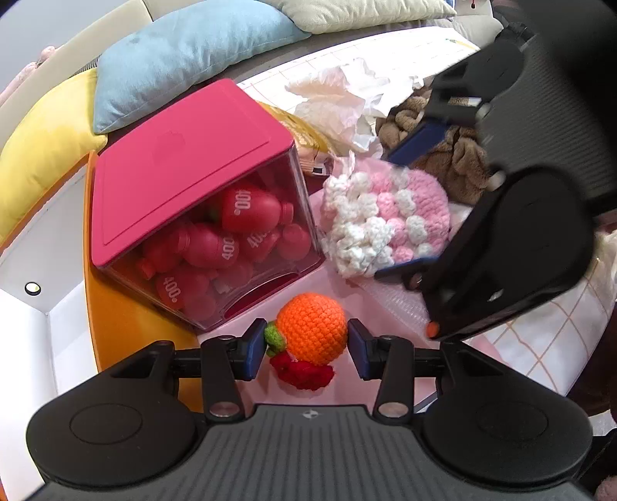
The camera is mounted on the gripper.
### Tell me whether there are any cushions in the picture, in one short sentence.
Yes, there are cushions in the picture.

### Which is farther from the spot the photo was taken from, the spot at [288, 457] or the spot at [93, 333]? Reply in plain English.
Of the spot at [288, 457] and the spot at [93, 333], the one farther from the camera is the spot at [93, 333].

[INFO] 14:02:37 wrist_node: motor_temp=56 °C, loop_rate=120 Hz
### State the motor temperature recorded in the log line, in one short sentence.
The motor temperature is 56 °C.

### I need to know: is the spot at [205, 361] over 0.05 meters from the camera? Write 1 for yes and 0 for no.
1

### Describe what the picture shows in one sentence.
A black gripper reaches towards a small crocheted item on a cluttered surface, with a pink-lidded clear container, a pink and white crocheted piece and several cushions around it.

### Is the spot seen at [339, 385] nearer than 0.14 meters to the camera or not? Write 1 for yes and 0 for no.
0

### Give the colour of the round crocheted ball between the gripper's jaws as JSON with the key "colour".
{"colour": "orange"}

